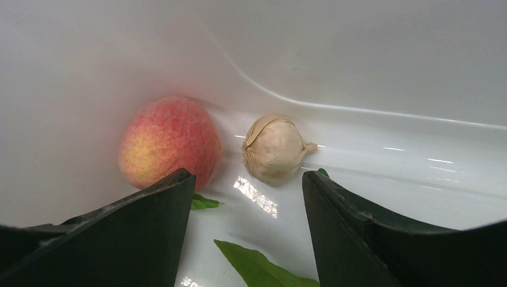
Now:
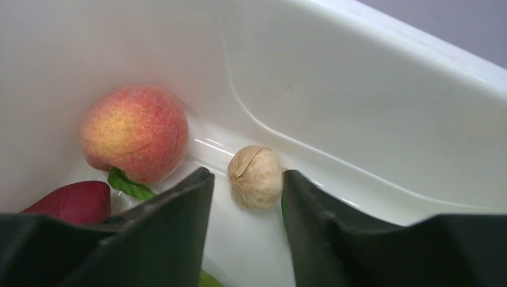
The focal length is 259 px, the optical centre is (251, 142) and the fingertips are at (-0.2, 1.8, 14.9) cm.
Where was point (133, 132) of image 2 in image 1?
[157, 154]
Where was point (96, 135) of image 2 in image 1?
[129, 166]
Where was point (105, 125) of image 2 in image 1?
[132, 155]
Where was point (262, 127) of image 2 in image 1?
[291, 102]
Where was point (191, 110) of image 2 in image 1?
[217, 107]
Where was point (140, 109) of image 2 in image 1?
[157, 129]
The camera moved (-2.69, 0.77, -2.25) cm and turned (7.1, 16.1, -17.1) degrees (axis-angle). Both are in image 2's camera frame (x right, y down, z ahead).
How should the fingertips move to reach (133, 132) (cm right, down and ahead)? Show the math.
Match in image 1: (157, 154)
Lens distortion: small
Corrected for the turn = (157, 154) rotated by (-7.1, -16.1, 17.1) degrees = (58, 146)
Disparity in x = 58 − 133 = -75 px
Pixels from centre = 58 − 251 = -193 px
Depth = (focal length × move right − pixels from centre × move ahead) ÷ disparity = (259 × (-2.69) − (-193) × (-2.25)) ÷ (-75) = (-696.71 − 434.25) ÷ (-75) = -1130.96 ÷ (-75) = 15.1 cm
Right of the camera = (x − centre x) × depth ÷ focal length = (133 − 251) × 15.1 ÷ 259 = -6.9 cm
Down from the camera = (y − centre y) × depth ÷ focal length = (132 − 142) × 15.1 ÷ 259 = -0.6 cm
From the fingertips = (right, down, depth) − fingertips = (-6.9, -0.6, 15.1) − (-0.2, 1.8, 14.9) = (-6.7, -2.4, 0.2) cm
Would the fingertips close on that exact spot? no
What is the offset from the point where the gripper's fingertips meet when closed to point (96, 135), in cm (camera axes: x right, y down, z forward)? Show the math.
Match in image 1: (129, 166)
Lens distortion: small
Corrected for the turn = (129, 166) rotated by (-7.1, -16.1, 17.1) degrees = (14, 149)
Disparity in x = 14 − 96 = -82 px
Pixels from centre = 14 − 251 = -237 px
Depth = (focal length × move right − pixels from centre × move ahead) ÷ disparity = (259 × (-2.69) − (-237) × (-2.25)) ÷ (-82) = (-696.71 − 533.25) ÷ (-82) = -1229.96 ÷ (-82) = 15.0 cm
Right of the camera = (x − centre x) × depth ÷ focal length = (96 − 251) × 15.0 ÷ 259 = -9.0 cm
Down from the camera = (y − centre y) × depth ÷ focal length = (135 − 142) × 15.0 ÷ 259 = -0.4 cm
From the fingertips = (right, down, depth) − fingertips = (-9.0, -0.4, 15.0) − (-0.2, 1.8, 14.9) = (-8.8, -2.2, 0.1) cm
Would the fingertips close on that exact spot? no
